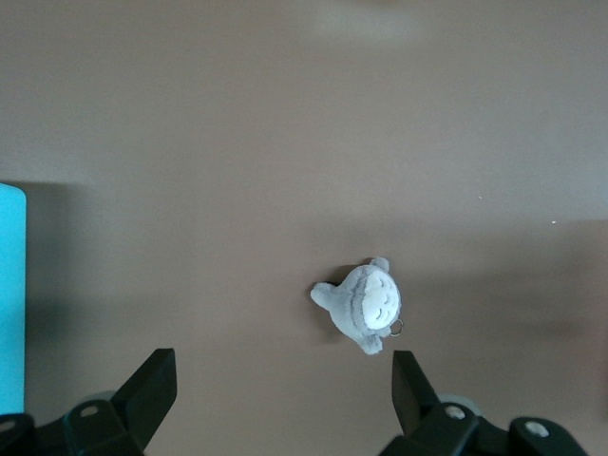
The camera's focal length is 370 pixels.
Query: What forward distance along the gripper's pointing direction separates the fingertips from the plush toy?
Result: The plush toy: 24.1 centimeters.
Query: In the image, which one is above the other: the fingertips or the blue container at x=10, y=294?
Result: In the image, the blue container at x=10, y=294 is above the fingertips.
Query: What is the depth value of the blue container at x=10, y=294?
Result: About 34.5 centimeters from the camera.
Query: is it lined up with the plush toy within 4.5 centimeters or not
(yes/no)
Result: No
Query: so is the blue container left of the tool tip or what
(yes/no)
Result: Yes
